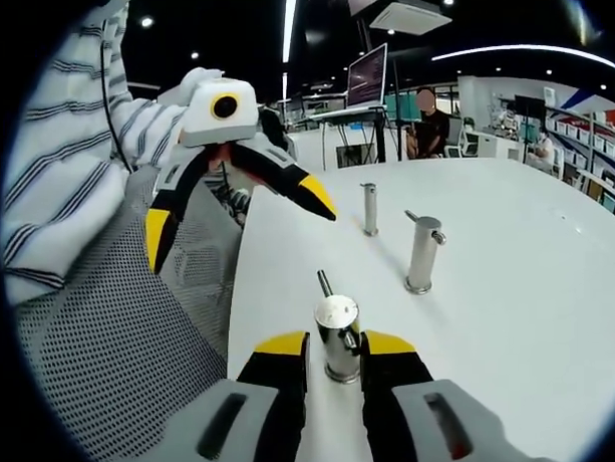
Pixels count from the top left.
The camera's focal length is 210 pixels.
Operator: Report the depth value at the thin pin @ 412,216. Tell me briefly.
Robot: Maybe 157 millimetres.
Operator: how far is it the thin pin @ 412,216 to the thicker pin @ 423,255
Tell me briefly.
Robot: About 34 millimetres.
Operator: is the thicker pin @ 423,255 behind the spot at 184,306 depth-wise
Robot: no
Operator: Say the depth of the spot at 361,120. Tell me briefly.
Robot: The depth is 689 millimetres.
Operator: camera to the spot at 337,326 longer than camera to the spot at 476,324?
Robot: no
